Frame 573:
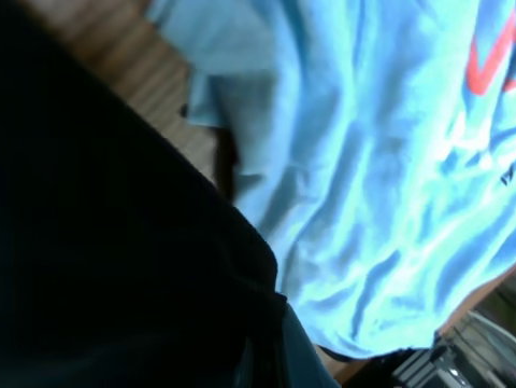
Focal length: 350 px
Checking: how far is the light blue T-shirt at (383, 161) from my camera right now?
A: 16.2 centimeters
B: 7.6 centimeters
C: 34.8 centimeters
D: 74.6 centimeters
A
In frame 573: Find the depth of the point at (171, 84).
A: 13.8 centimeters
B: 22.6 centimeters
A
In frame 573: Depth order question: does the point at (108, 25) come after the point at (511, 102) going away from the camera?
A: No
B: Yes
A
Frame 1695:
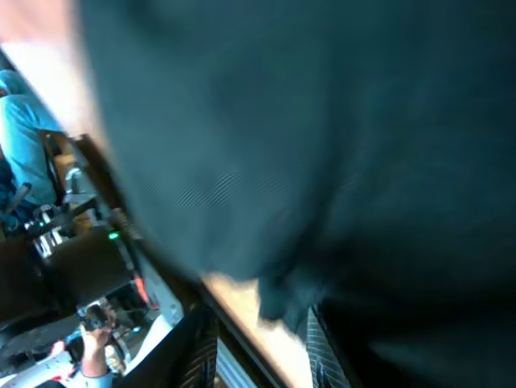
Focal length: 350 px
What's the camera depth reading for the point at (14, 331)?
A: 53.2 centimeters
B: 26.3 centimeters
B
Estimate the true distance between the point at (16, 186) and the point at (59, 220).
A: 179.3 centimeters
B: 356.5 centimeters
A
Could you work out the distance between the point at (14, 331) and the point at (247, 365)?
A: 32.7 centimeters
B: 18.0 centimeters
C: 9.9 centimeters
B
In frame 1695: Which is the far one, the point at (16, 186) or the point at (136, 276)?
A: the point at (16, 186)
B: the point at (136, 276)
A
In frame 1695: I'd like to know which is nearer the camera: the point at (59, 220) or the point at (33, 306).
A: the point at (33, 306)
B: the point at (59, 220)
A
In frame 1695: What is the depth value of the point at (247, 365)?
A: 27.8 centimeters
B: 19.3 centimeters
A
